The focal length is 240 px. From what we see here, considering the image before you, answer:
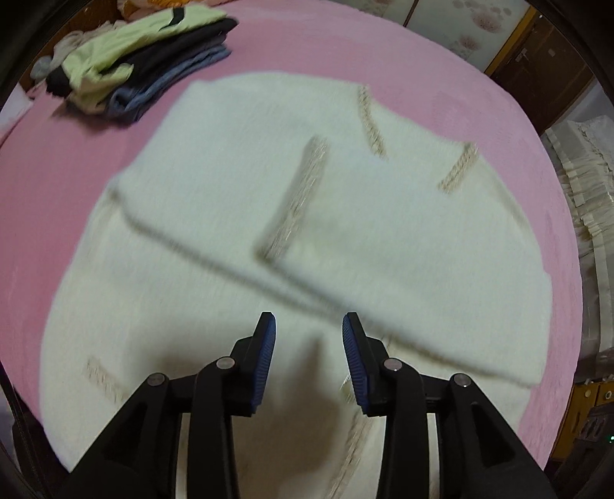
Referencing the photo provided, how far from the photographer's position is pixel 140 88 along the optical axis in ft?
0.692

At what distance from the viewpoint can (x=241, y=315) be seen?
0.146 meters

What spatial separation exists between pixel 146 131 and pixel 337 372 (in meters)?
0.319

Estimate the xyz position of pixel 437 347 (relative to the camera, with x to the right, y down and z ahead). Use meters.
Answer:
(0.091, 0.062, 0.139)

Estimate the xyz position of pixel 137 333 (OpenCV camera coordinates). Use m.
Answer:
(-0.122, 0.054, 0.132)

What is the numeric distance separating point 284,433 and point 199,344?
8.1 cm

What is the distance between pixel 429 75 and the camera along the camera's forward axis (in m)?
0.274

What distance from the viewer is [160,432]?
0.044 meters

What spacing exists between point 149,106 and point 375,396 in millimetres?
383

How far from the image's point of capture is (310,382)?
0.449ft

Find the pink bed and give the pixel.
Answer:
(96, 154)

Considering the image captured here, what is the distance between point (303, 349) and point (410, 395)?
9.0 centimetres

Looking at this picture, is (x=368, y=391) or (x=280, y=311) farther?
(x=280, y=311)

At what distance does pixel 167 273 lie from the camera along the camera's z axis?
0.486 feet

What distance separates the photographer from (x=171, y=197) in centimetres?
15.7

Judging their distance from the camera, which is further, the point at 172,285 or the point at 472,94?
the point at 472,94

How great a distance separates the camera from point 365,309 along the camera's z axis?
0.143 m
